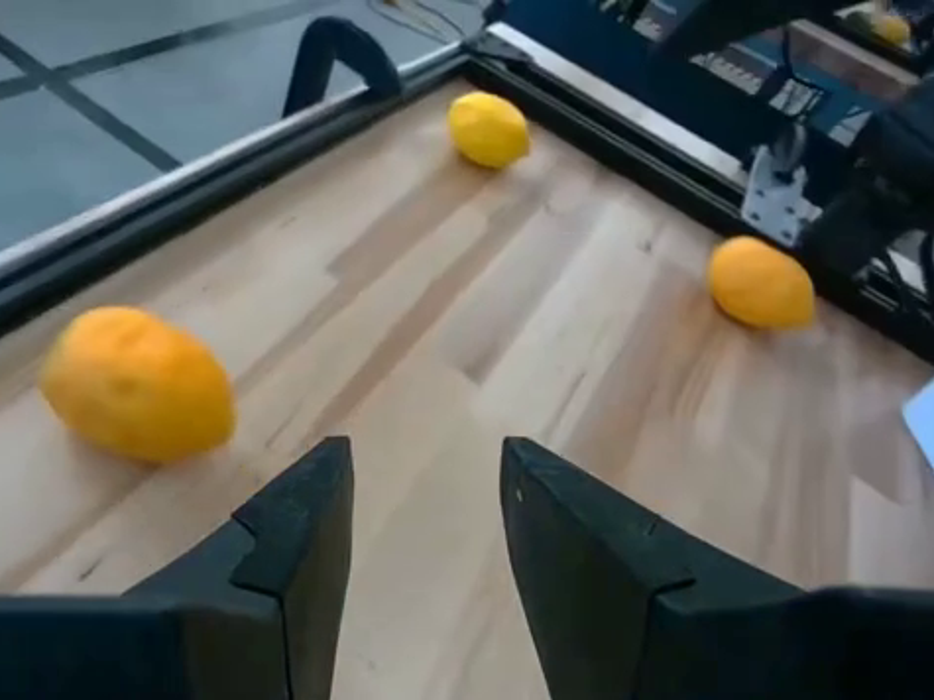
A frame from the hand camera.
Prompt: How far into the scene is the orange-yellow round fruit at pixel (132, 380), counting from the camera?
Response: Roughly 23.3 cm.

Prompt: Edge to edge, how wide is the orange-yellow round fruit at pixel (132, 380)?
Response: Around 5.3 cm, I'd say.

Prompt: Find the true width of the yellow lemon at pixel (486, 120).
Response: Around 5.9 cm, I'd say.

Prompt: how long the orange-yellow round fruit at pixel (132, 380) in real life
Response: 7.5 cm.

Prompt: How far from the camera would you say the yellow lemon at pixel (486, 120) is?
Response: Depth: 48.0 cm.

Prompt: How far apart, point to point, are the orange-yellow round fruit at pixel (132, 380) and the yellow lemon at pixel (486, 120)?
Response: I get 35.5 cm.

